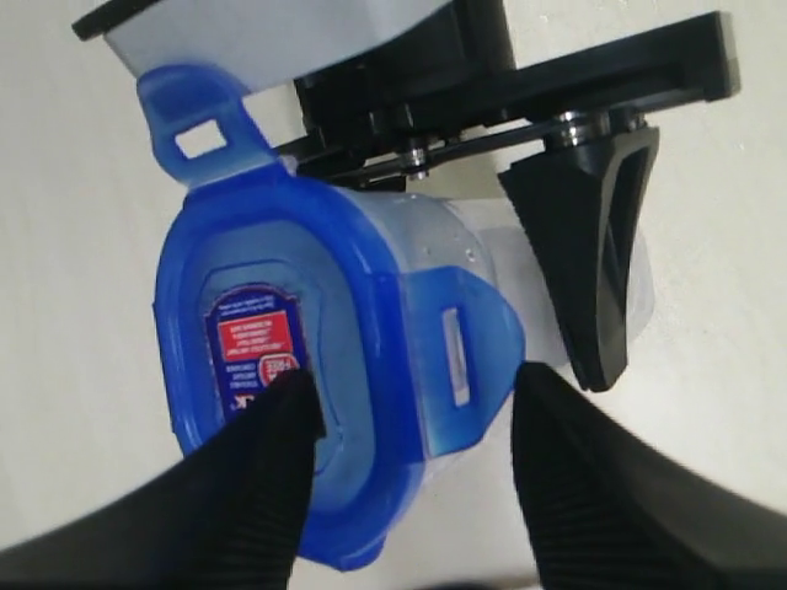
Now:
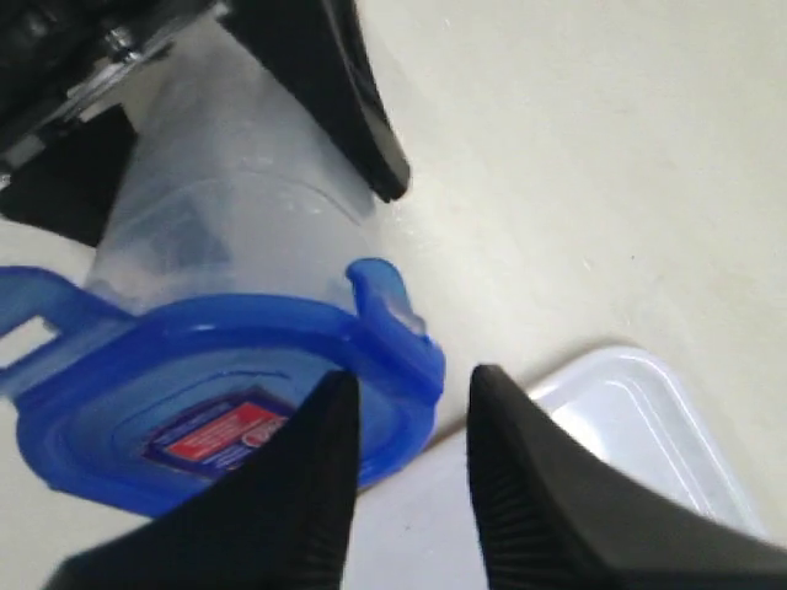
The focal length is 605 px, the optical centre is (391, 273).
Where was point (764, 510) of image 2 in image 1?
out of view
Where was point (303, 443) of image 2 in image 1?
on the gripper
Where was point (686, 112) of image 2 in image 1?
out of view
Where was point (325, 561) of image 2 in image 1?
on the gripper
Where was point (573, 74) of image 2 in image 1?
out of view
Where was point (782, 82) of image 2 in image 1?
out of view
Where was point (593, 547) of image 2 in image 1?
on the gripper
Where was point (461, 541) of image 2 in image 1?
out of view
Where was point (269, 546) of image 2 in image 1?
on the gripper
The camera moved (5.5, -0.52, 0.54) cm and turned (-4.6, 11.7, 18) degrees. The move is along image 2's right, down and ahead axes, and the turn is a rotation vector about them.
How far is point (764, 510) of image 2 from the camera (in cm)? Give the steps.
Match in image 1: out of view, so can't triangulate
Estimated depth ~ 30.9 cm
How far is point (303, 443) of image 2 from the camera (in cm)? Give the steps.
Match in image 1: it moves with the camera, so can't triangulate
Estimated depth ~ 8.6 cm
